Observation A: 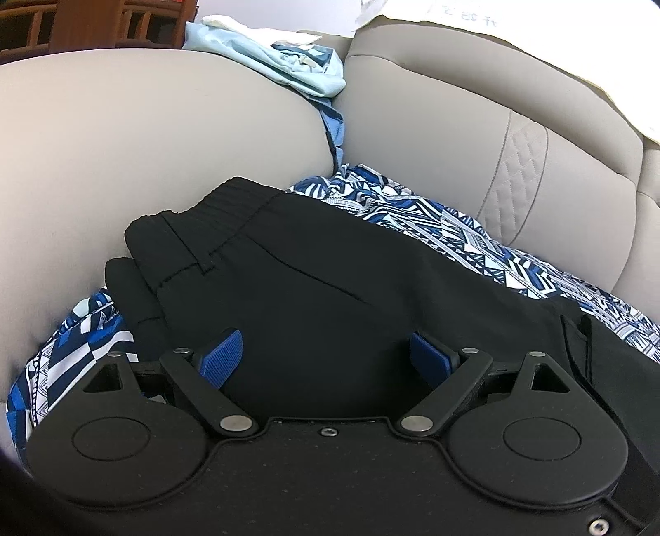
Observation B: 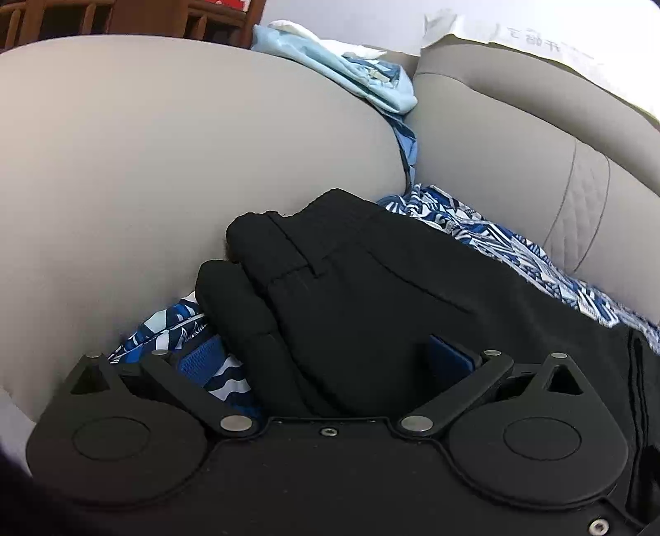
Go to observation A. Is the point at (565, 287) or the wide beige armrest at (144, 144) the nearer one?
the wide beige armrest at (144, 144)
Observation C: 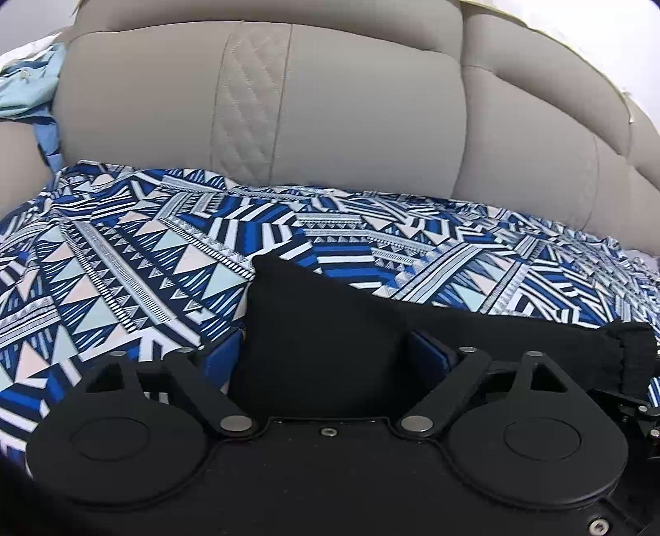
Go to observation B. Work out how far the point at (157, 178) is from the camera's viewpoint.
5.5 inches
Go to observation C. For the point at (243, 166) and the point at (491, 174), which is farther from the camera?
the point at (491, 174)
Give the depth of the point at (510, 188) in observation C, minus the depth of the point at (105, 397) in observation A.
16.1 inches
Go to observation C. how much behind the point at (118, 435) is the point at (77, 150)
10.8 inches
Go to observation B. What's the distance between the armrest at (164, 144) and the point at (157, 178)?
0.9 inches
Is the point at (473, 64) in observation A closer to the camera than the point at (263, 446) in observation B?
nope
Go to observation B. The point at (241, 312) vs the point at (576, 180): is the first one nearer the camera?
yep
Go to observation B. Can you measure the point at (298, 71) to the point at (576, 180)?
18.4 inches
